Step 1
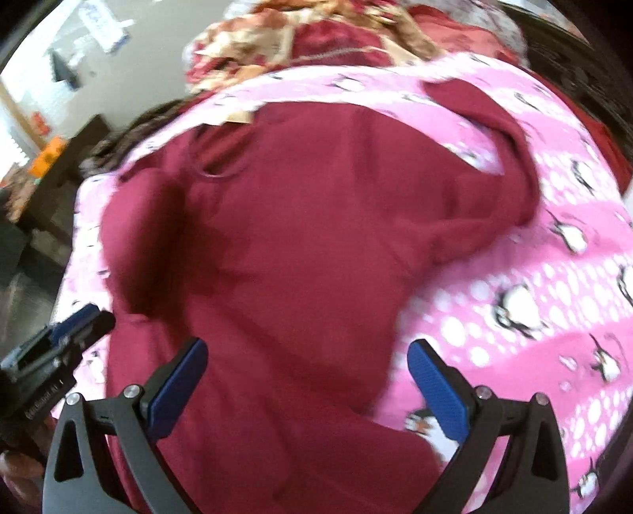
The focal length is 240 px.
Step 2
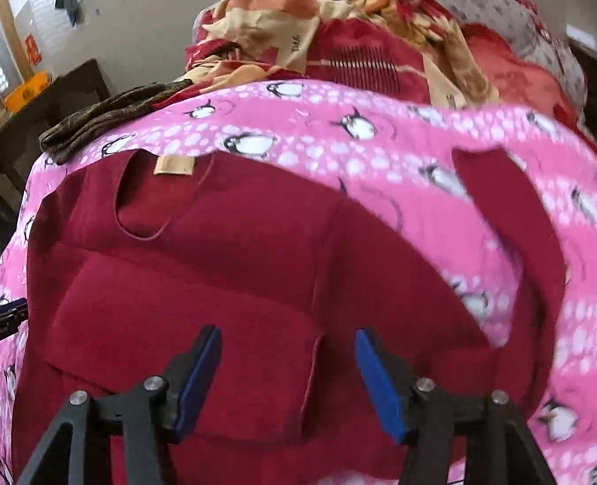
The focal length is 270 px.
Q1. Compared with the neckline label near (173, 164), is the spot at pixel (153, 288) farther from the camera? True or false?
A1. false

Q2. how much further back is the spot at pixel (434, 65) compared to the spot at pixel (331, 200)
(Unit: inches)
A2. 10.3 in

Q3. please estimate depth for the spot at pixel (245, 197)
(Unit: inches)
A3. 7.7 in

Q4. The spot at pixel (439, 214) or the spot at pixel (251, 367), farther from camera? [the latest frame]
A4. the spot at pixel (439, 214)

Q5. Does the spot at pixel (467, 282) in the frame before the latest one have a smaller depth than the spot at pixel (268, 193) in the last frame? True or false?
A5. true

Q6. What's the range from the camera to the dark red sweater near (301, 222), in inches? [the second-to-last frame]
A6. 7.4 in

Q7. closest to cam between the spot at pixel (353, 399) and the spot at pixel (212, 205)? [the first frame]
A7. the spot at pixel (353, 399)

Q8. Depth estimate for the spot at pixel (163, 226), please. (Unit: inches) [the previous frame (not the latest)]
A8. 7.5 in

